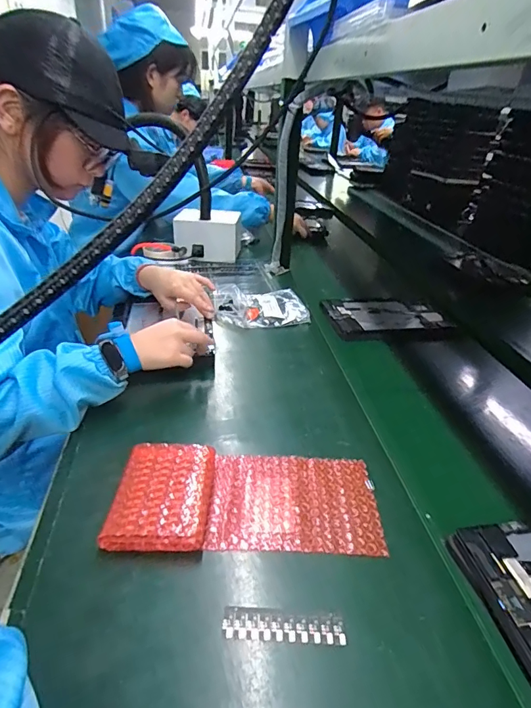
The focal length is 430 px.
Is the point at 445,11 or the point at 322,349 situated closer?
the point at 445,11

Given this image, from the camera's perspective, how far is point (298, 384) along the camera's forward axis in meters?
0.635

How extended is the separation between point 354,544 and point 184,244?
819 millimetres

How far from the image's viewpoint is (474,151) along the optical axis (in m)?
1.520

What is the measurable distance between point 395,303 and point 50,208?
675 mm

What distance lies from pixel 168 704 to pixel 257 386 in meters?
0.386

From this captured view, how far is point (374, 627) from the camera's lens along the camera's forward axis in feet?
1.157

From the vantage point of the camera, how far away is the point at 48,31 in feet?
1.738

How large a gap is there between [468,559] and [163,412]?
1.303 feet

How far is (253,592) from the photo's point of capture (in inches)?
14.75

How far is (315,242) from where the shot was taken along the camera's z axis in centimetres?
132.1

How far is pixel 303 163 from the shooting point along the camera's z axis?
264.3cm

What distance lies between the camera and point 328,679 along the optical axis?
0.322 m

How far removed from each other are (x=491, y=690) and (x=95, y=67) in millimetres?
788

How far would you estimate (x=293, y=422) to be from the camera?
56.6 cm

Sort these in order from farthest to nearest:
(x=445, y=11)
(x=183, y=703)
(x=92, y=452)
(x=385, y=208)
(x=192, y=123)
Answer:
(x=192, y=123) → (x=385, y=208) → (x=92, y=452) → (x=445, y=11) → (x=183, y=703)

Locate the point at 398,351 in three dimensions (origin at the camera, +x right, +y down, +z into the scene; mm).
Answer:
(247, -4, 796)

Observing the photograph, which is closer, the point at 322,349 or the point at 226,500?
the point at 226,500

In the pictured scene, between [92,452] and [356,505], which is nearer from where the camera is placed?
[356,505]

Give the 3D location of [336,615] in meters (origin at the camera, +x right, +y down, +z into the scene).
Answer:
(0.059, 0.218, 0.358)

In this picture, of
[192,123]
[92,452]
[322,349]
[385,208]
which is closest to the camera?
[92,452]

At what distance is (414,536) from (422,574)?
0.039 metres

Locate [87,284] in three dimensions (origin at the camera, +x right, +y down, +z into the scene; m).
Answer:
(-0.357, -0.139, 0.860)
